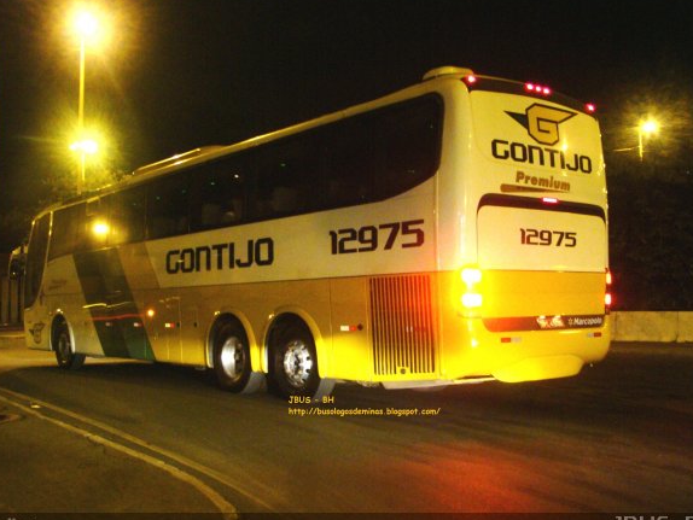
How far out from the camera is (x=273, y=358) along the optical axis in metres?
10.4

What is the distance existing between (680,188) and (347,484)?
73.5ft

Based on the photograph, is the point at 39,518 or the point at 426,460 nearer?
the point at 39,518

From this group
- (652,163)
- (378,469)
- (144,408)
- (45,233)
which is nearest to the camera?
(378,469)

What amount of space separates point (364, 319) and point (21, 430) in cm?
401

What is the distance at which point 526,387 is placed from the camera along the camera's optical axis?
38.4 feet

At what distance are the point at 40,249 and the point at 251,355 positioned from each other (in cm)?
850

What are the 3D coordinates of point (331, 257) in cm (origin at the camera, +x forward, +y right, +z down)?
(943, -18, -3)

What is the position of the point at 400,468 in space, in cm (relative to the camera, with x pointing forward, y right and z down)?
(674, 46, 181)

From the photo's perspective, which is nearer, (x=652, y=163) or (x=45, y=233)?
(x=45, y=233)

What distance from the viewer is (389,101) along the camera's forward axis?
888 centimetres

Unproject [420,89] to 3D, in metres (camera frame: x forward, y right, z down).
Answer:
(8.54, 0.82, -1.87)

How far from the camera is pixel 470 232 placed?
802 centimetres

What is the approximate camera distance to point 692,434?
7872 mm

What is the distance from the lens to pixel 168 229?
1270 cm

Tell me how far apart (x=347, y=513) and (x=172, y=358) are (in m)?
7.79

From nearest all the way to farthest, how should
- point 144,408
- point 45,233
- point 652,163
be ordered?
point 144,408
point 45,233
point 652,163

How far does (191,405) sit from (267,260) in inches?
86.6

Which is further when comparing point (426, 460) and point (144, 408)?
point (144, 408)

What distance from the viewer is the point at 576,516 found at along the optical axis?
532cm

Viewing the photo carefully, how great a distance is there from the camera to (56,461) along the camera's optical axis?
23.2 feet

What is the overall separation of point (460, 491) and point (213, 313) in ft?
21.1

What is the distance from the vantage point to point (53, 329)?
54.1 ft
